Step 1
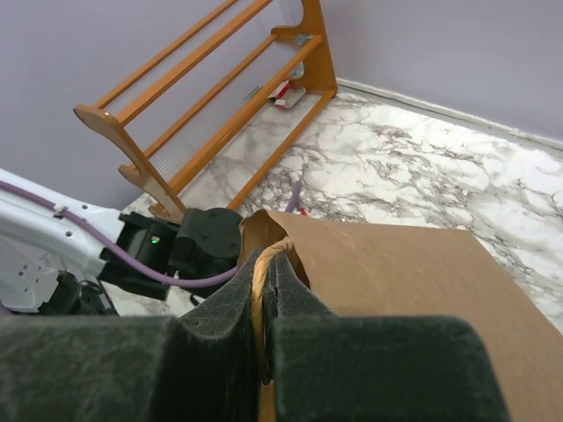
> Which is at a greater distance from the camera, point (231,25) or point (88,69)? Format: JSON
{"value": "point (88,69)"}
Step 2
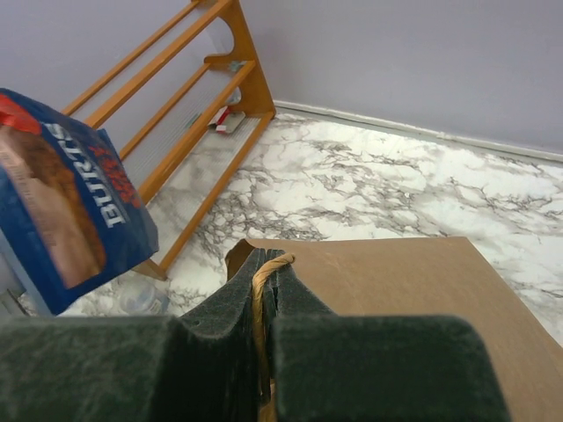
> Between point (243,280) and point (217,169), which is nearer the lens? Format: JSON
{"value": "point (243,280)"}
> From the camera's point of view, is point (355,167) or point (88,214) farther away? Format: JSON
{"value": "point (355,167)"}
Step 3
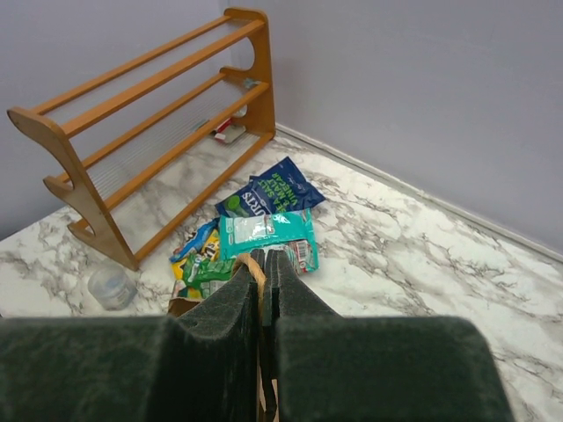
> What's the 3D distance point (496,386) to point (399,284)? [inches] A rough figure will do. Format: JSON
{"value_in": 23}
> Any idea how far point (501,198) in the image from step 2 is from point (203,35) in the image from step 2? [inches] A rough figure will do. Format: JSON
{"value_in": 31}
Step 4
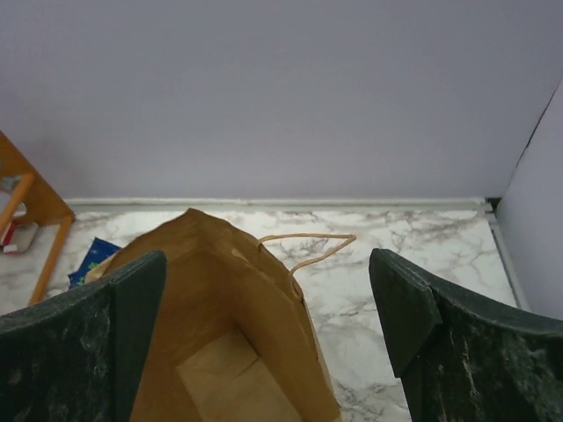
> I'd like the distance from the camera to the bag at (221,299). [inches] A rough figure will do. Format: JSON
{"value_in": 20}
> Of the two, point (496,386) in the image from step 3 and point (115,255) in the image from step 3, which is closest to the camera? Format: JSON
{"value": "point (496,386) in the image from step 3"}
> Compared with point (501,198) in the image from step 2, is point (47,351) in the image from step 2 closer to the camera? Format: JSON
{"value": true}
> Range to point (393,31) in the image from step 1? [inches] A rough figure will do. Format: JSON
{"value_in": 27}
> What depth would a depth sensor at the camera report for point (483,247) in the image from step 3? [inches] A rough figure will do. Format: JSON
{"value_in": 25}
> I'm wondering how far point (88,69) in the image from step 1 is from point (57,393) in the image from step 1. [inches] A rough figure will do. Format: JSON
{"value_in": 32}
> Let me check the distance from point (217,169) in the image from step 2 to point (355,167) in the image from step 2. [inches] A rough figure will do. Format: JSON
{"value_in": 12}
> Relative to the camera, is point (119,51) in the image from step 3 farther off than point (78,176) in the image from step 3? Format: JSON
{"value": true}
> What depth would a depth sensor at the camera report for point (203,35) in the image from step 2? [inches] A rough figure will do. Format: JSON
{"value_in": 35}
